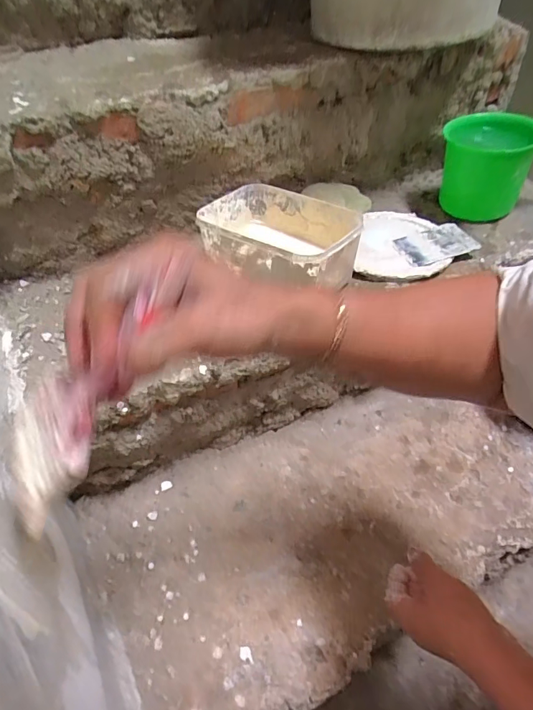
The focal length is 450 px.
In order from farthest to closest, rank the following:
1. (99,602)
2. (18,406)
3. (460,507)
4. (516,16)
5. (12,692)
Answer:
(516,16) > (460,507) > (99,602) > (18,406) > (12,692)

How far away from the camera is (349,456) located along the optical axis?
641 millimetres

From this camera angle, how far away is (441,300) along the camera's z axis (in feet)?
1.068

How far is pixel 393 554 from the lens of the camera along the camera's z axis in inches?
21.53

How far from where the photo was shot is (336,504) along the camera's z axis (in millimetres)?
594

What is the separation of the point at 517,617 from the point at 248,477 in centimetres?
46.3

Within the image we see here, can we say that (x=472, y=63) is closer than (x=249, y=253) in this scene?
No

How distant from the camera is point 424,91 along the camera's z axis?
68.1 centimetres

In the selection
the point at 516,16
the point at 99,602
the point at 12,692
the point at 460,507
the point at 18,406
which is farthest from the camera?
the point at 516,16

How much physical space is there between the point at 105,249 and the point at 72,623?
0.449m

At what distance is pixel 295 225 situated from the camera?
23.81 inches

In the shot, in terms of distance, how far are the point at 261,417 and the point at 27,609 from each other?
1.251 feet

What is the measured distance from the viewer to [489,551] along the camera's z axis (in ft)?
1.793

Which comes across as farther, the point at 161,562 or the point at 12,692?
the point at 161,562

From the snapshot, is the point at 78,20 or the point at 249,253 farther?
the point at 78,20

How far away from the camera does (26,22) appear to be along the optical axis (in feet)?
1.953

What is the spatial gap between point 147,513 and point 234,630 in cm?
17.7

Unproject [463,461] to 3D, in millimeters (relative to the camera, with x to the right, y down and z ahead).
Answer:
(276, 150, 627)

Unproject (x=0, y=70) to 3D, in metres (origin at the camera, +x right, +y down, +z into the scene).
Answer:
(-0.350, -0.376, 0.590)

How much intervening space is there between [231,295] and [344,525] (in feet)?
1.434

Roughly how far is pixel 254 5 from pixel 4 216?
1.541 ft

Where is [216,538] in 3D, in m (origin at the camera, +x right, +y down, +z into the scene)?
(-0.062, 0.231, 0.565)

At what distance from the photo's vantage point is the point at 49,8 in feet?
1.942
